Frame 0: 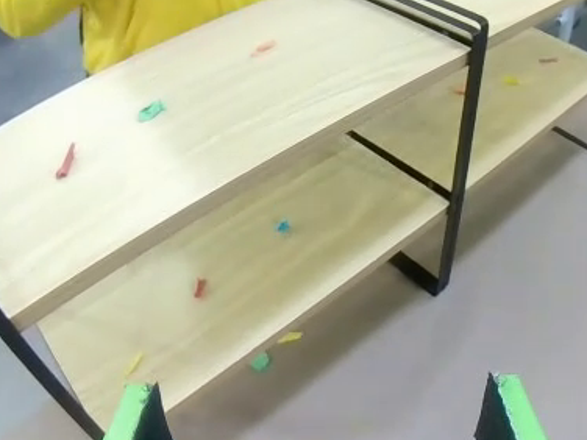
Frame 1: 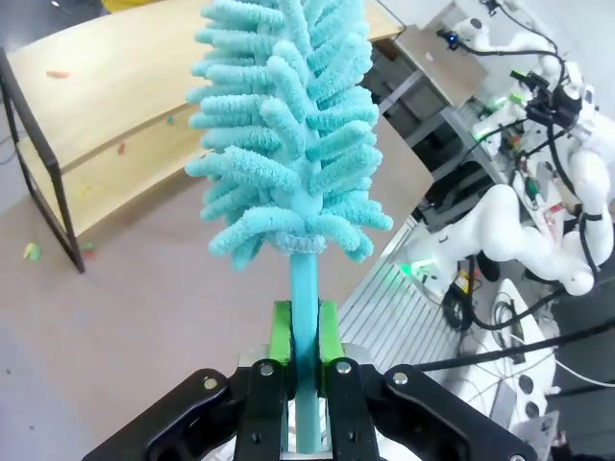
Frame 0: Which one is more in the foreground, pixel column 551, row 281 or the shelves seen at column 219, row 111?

shelves seen at column 219, row 111

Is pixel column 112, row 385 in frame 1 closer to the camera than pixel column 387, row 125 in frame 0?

Yes.

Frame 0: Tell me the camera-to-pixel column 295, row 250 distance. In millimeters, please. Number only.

535

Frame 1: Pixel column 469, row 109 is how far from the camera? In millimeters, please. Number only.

2033

